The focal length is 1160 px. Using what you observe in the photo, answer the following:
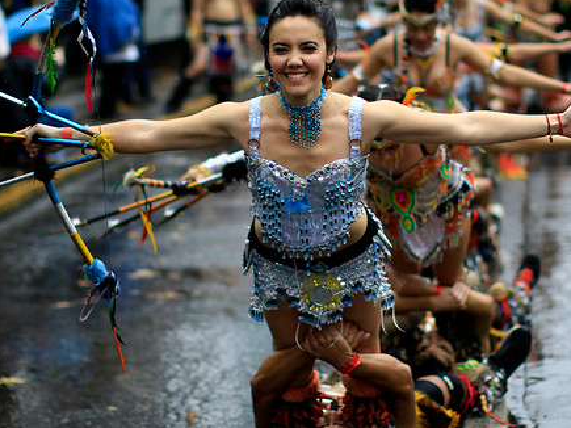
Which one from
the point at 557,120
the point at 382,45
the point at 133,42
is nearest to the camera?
the point at 557,120

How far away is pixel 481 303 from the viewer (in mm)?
5573

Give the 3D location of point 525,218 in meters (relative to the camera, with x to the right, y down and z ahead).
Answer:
(1.90, 0.04, 9.11)

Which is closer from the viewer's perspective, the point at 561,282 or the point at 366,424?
the point at 366,424

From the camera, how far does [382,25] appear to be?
1090 cm

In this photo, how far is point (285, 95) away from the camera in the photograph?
4.11 meters

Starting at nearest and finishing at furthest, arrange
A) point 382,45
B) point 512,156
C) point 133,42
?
point 382,45, point 512,156, point 133,42

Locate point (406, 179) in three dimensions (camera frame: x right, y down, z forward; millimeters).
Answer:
(545, -157, 5224)

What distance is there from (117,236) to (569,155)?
16.7 feet

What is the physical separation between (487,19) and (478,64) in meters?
5.97

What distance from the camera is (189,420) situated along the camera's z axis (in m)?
5.41

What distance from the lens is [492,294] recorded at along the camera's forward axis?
20.1 feet

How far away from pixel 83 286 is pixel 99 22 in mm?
6449

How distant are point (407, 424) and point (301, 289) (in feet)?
2.27

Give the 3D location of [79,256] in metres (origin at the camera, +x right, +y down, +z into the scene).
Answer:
(-1.54, 0.32, 8.76)

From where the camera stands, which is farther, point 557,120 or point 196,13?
point 196,13

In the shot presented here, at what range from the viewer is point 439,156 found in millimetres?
5257

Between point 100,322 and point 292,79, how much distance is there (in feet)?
11.2

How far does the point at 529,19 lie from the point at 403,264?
300 inches

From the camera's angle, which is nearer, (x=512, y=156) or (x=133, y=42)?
(x=512, y=156)

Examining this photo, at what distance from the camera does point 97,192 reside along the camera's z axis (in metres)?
11.1

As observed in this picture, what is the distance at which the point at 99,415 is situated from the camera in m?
5.53

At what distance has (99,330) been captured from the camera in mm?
6894
